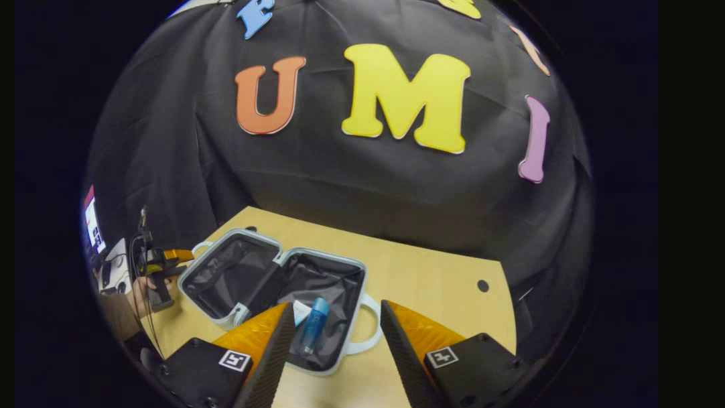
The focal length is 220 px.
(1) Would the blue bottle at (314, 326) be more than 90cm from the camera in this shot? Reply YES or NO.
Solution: NO
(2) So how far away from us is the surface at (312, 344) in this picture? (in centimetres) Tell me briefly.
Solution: Its depth is about 33.7cm.
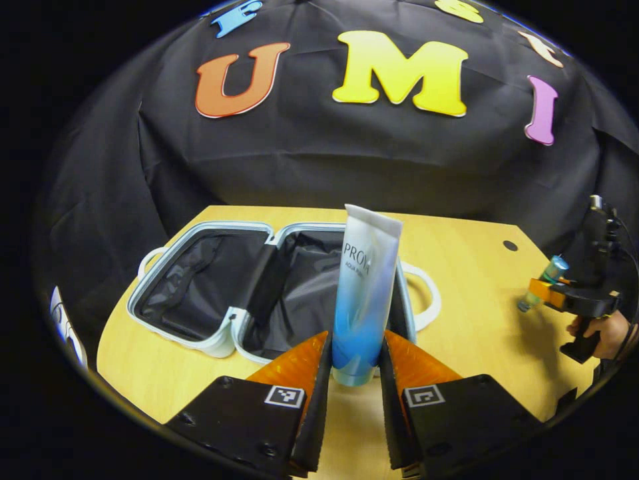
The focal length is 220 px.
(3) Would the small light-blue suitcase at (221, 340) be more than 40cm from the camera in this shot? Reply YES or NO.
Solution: NO
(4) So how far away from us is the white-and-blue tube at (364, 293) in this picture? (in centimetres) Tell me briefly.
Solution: Its depth is about 10.5cm.
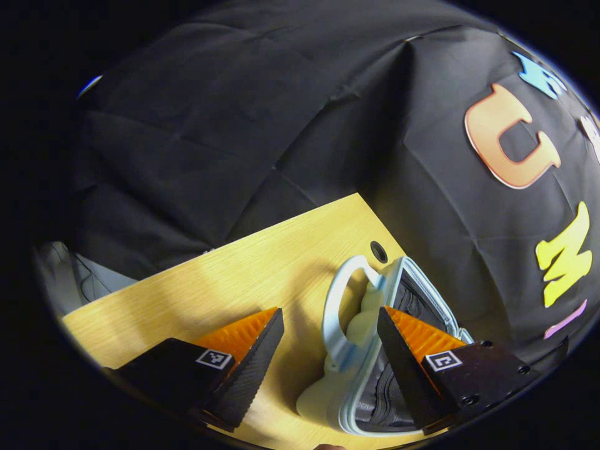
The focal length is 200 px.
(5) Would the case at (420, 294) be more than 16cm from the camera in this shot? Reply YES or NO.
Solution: YES
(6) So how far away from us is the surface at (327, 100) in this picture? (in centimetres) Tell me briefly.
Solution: Its depth is about 41.7cm.
